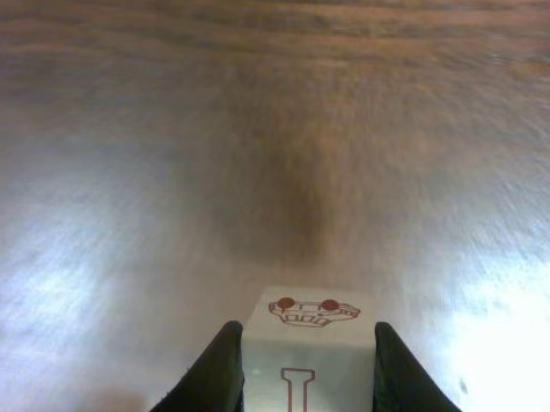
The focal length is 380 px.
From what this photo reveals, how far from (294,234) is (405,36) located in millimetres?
71

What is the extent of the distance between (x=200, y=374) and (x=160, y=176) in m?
0.08

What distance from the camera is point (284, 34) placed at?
0.11 meters

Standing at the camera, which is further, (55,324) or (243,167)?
(55,324)

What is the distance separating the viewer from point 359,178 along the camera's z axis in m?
0.12

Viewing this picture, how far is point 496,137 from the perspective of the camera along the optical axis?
0.11 meters

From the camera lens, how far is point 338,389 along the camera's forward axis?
8.3 cm

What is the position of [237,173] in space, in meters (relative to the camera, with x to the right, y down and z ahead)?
(-0.012, -0.011, 0.127)

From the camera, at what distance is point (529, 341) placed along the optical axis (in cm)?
12.9

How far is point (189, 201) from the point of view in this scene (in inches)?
5.29

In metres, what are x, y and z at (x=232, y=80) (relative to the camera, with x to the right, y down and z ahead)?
(-0.013, -0.038, 0.116)

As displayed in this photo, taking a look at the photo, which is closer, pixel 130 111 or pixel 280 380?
pixel 280 380

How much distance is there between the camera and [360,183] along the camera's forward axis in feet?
0.39

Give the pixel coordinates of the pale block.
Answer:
(308, 344)

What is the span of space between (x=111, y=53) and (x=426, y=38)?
95 millimetres

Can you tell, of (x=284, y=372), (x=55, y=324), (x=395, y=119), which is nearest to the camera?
(x=284, y=372)

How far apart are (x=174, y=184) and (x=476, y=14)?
0.11m

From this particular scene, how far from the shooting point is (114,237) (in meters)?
0.15
